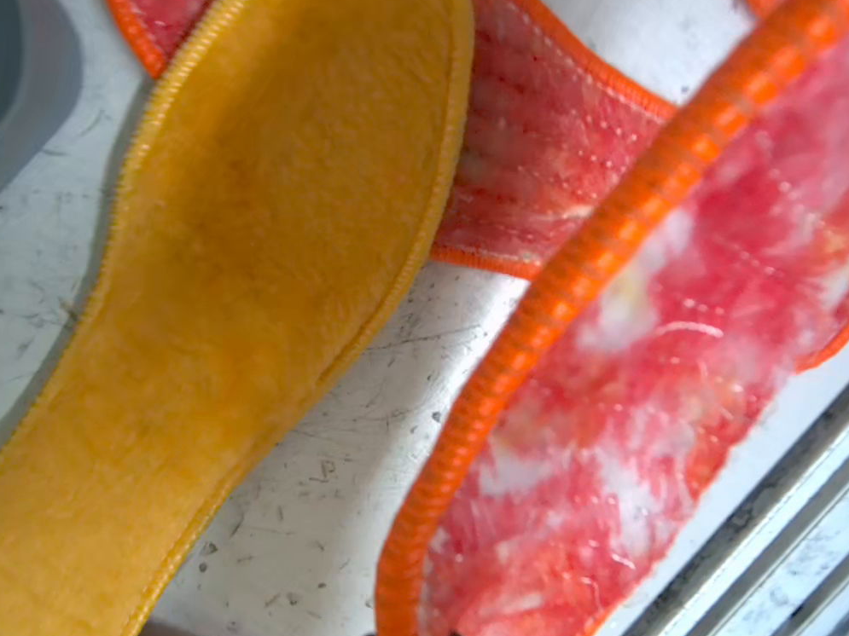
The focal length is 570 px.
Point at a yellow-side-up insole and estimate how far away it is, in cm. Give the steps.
Position in the image: (291, 162)
Endpoints: (101, 270), (328, 385)
Span in pixels = √((328 − 101)² + (385 − 270)²) = 254 px
True span ≈ 6.8 cm
Distance = focal length × true span / span in pixels = 570 × 6.8 / 254 = 15.3 cm
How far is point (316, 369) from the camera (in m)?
0.165
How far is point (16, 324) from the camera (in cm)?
16.5
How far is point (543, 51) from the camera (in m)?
0.154
